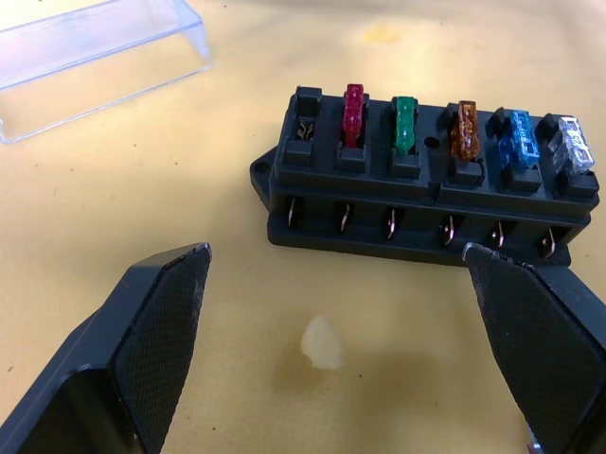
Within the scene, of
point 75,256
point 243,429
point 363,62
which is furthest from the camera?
point 363,62

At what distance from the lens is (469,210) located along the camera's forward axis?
0.11 meters

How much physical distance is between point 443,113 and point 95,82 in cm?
15.1

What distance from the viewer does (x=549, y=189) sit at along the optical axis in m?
0.10

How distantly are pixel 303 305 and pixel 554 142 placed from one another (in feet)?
0.30

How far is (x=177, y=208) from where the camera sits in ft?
0.44

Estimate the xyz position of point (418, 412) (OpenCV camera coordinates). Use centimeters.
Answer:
(3.1, 5.0, 9.8)

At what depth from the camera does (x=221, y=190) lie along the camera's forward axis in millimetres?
137

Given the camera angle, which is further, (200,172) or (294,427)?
(200,172)

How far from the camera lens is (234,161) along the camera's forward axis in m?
0.14

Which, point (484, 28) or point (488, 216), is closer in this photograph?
point (488, 216)

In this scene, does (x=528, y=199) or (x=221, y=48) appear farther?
(x=221, y=48)

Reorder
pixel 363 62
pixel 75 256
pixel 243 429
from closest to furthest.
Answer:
pixel 243 429, pixel 75 256, pixel 363 62

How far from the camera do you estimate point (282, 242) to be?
0.12 meters

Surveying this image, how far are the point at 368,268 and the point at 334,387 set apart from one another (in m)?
0.04

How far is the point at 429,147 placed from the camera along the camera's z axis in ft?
0.39

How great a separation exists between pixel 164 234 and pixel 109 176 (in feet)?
0.12

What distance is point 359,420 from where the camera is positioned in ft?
0.32

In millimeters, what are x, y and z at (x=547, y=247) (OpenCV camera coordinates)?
(75, 7, 112)

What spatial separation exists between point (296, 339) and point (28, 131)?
13.9 cm

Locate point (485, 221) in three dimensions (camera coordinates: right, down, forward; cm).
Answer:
(5.4, -0.1, 11.0)

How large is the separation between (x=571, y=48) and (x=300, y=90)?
164 mm

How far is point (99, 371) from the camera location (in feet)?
0.18
